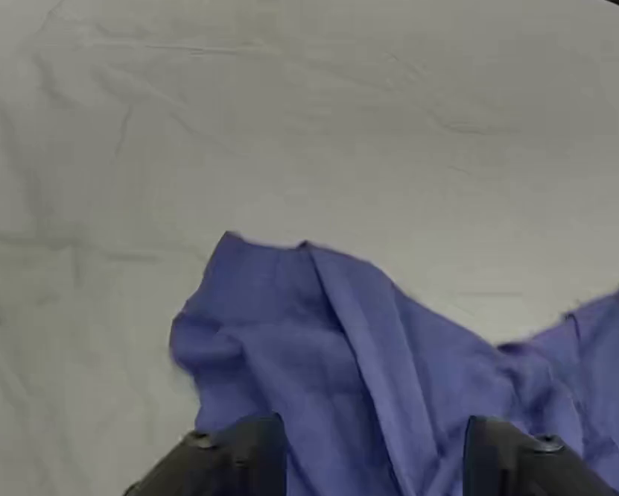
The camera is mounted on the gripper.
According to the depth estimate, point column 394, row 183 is 0.31 m from the camera.
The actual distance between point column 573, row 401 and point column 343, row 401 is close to 0.15 m.
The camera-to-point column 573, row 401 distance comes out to 0.22 m.
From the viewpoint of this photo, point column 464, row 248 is 0.28 m away.
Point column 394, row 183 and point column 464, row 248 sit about 0.07 m from each other.
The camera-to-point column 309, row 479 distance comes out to 0.19 m.
